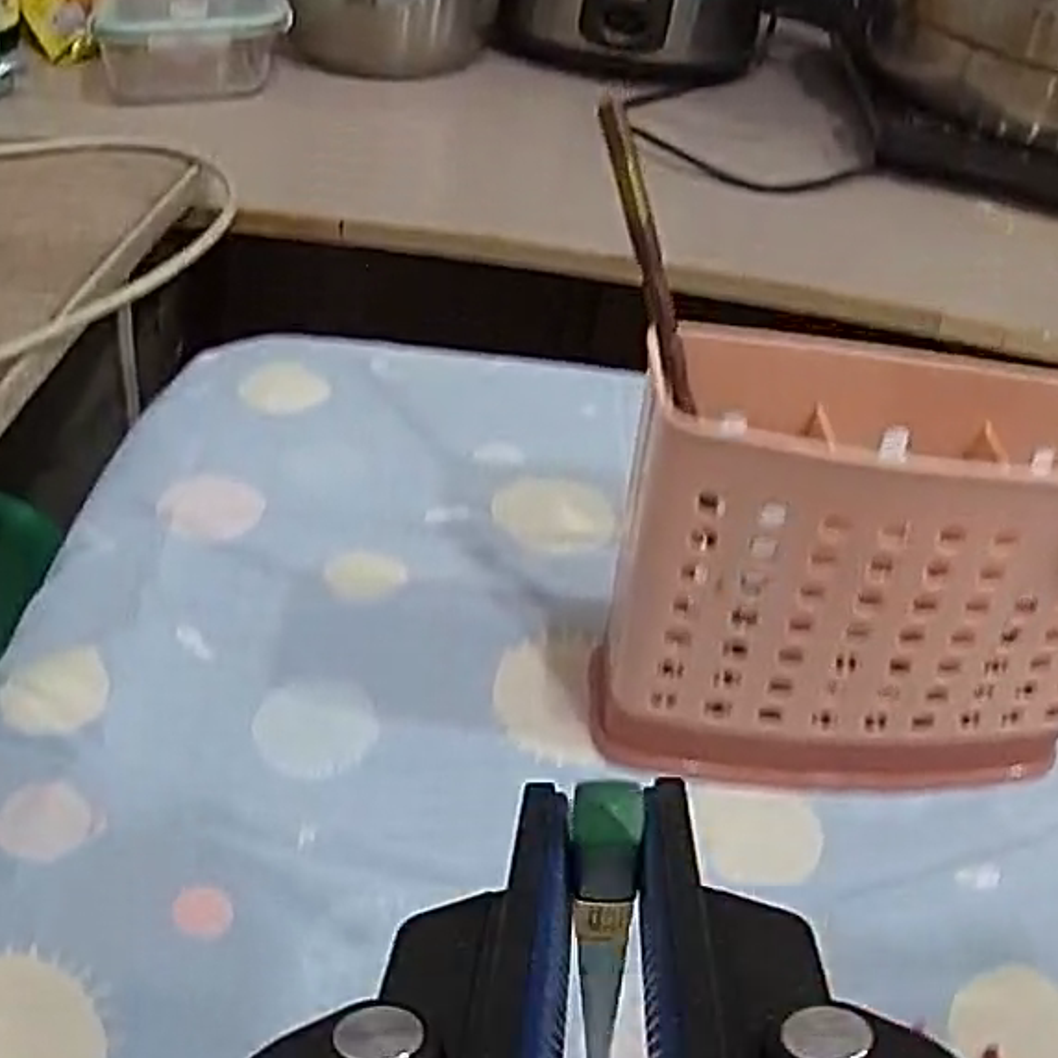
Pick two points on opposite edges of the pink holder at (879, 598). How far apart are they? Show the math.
Actual size ≈ 15.9 cm
Edge pixels: (851, 786), (908, 351)
Apparent size = √((908 - 851)² + (786 - 351)²) = 439 px
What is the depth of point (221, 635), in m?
0.42
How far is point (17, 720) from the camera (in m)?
0.37
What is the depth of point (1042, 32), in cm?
74.4
